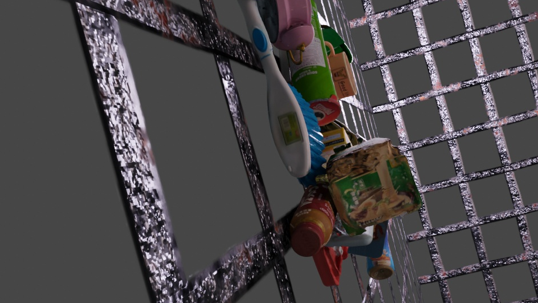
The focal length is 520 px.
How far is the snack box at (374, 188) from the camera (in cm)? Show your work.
Edges: (331, 197), (410, 168)
True size ≈ 12.4 cm
Size in the image = sqrt((410 - 331)^2 + (197 - 168)^2) = 84 px
Depth = focal length * true size / size in the image = 520 * 12.4 / 84 = 76.8 cm
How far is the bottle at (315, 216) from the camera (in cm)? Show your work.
Edges: (327, 188), (296, 253)
True size ≈ 10.0 cm
Size in the image = sqrt((327 - 296)^2 + (253 - 188)^2) = 72 px
Depth = focal length * true size / size in the image = 520 * 10.0 / 72 = 72.2 cm
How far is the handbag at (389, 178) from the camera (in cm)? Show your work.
Edges: (379, 138), (400, 215)
True size ≈ 19.8 cm
Size in the image = sqrt((400 - 379)^2 + (215 - 138)^2) = 80 px
Depth = focal length * true size / size in the image = 520 * 19.8 / 80 = 128.7 cm
